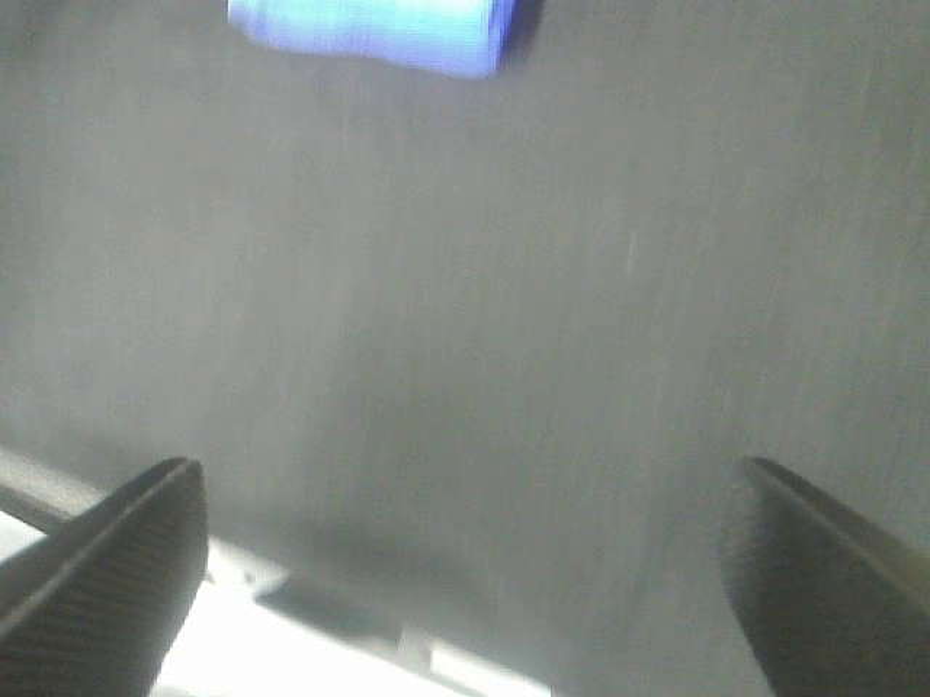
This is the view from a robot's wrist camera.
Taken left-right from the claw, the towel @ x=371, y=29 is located 49 millimeters to the left.
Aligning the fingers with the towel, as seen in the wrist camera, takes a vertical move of 81 millimeters up.
